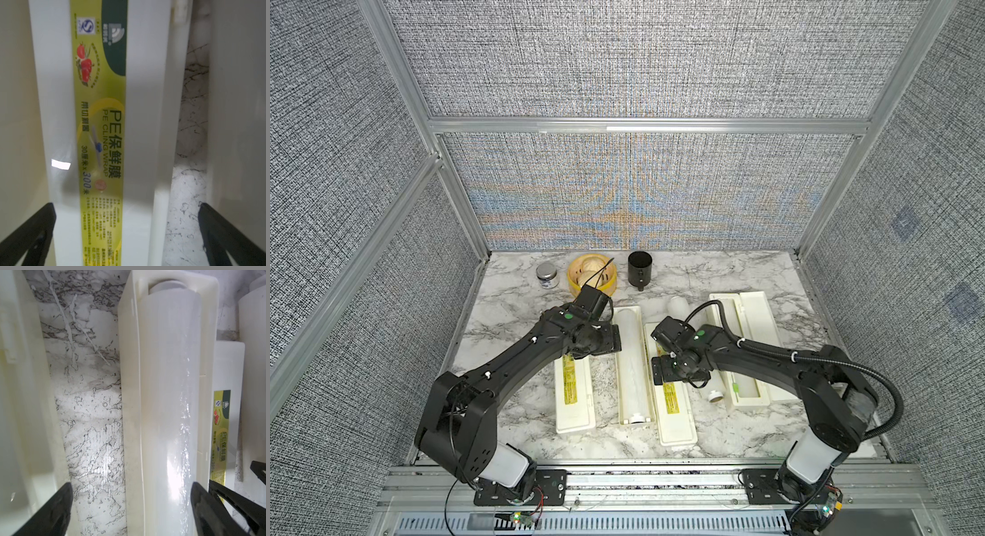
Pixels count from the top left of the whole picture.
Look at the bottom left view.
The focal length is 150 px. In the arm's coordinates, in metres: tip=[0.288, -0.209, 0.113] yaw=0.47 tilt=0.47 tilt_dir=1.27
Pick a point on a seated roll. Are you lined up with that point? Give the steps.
Seated roll: at (168, 407)
Going straight down, the gripper lands at: (101, 437)
Error right in the picture ~ 0.040 m
Error up in the picture ~ 0.045 m
Picture right, in the arm's axes = (cos(yaw), sin(yaw)) = (cos(0.47), sin(0.47)) = (0.892, 0.453)
Picture up, in the arm's axes = (-sin(yaw), cos(yaw)) = (-0.453, 0.892)
Move = error right * picture right + error up * picture up = 0.040 * (0.892, 0.453) + 0.045 * (-0.453, 0.892) = (0.015, 0.058) m
Target = tip + move = (0.288, -0.209) + (0.015, 0.058) = (0.303, -0.151) m
Distance to move = sqrt(0.015**2 + 0.058**2) = 0.060 m
Lined up (within 0.02 m)? 0.060 >= 0.02, so no
